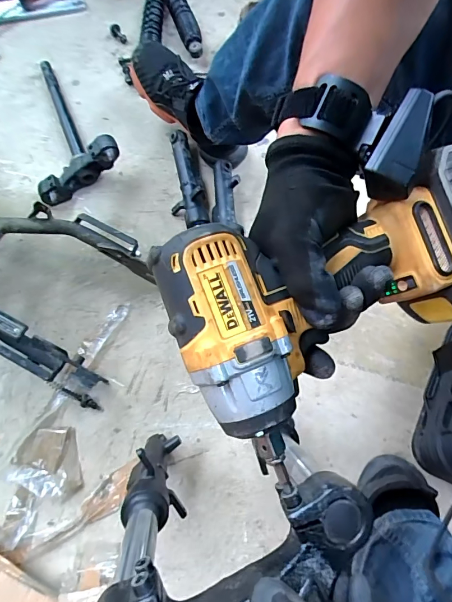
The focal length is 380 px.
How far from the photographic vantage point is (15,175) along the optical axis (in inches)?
30.76

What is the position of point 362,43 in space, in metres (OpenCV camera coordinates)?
(0.088, -0.166, 0.247)

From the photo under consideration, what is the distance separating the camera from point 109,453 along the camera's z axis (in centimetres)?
56.6

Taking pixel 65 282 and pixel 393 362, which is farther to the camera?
pixel 65 282

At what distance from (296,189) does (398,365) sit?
46.0 centimetres

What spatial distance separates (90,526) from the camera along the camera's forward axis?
533mm

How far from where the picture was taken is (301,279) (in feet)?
0.72

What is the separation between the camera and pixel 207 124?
63.8 centimetres

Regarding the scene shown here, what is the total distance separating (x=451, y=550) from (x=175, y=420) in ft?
1.22

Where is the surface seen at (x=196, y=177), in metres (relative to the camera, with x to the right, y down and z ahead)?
(-0.055, -0.232, 0.721)

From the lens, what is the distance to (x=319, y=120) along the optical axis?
0.25m

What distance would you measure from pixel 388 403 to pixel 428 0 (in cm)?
49.8

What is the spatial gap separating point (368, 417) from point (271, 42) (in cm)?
51.9

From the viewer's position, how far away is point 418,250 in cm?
26.0

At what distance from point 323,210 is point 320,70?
9.8 centimetres

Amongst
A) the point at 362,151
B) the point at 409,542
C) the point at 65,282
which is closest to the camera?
the point at 362,151

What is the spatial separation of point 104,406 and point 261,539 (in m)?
0.30

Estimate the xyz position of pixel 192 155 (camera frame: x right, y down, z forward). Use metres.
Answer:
(-0.066, -0.281, 0.743)

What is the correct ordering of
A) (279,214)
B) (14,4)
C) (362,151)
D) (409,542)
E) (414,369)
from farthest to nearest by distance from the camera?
(14,4)
(414,369)
(409,542)
(362,151)
(279,214)

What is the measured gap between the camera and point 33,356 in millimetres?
565

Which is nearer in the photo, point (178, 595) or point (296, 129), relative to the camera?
point (296, 129)

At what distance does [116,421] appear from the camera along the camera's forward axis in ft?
1.92
